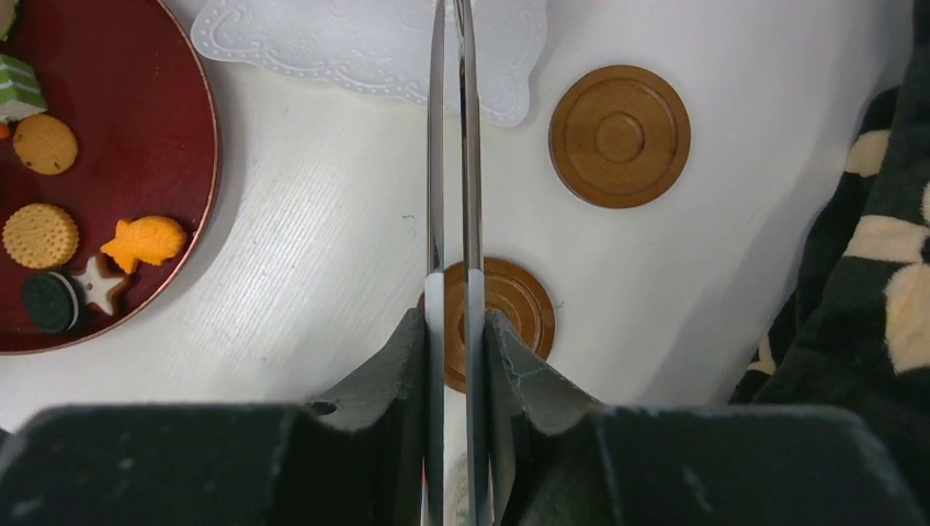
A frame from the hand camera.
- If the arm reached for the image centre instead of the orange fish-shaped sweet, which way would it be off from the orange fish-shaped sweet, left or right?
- Right
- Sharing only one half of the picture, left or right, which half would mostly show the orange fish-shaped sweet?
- Left
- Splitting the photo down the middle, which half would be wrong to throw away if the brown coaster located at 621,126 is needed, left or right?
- Right
